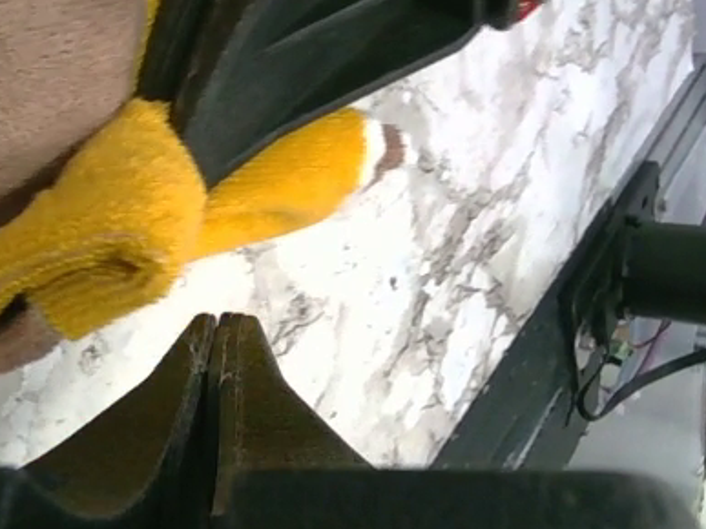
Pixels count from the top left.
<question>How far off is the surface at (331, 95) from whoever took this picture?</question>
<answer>17.0 cm</answer>
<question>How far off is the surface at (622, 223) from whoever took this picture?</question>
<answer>52.1 cm</answer>
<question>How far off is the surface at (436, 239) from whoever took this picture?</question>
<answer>31.6 cm</answer>
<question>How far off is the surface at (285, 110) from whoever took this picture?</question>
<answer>16.7 cm</answer>
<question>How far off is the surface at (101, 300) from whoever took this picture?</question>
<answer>12.1 cm</answer>
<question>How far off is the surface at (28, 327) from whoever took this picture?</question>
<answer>12.2 cm</answer>
